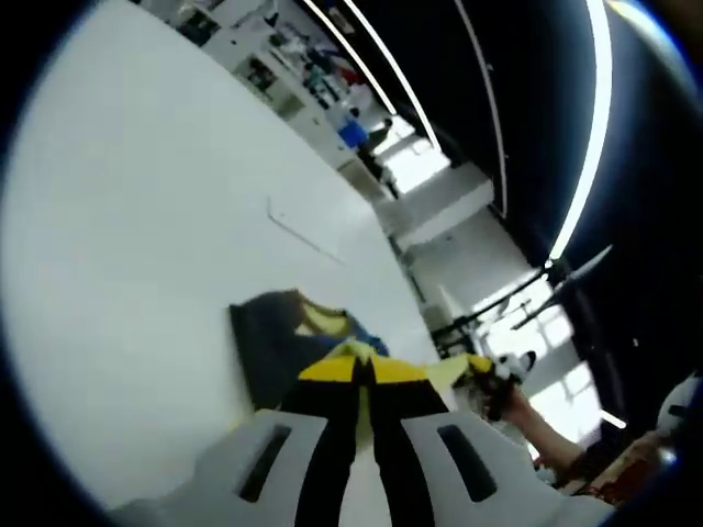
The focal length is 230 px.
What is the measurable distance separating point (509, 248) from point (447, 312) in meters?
3.268

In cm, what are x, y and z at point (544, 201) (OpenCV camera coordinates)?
(297.4, -91.6, 285.3)

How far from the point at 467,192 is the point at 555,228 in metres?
1.853

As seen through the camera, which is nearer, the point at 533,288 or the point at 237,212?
the point at 237,212

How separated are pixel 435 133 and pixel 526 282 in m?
5.259

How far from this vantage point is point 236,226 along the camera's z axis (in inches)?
11.22

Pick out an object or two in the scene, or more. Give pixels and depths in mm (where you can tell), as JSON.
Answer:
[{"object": "white table", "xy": [143, 219]}, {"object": "dark blue garment", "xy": [269, 340], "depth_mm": 225}]

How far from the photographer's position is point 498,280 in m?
4.155

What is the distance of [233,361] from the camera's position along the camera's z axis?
0.588ft

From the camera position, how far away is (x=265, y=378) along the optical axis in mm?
189

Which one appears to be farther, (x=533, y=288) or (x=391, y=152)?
(x=391, y=152)

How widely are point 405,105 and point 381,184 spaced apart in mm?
4299

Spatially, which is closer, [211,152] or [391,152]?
[211,152]

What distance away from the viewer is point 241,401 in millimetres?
159

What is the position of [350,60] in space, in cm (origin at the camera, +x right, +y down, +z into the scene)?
(-25.2, -488.1, 426.1)

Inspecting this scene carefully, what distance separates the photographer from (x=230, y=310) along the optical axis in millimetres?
210

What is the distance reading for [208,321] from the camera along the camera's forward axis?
180mm

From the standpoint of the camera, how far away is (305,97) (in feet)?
6.555
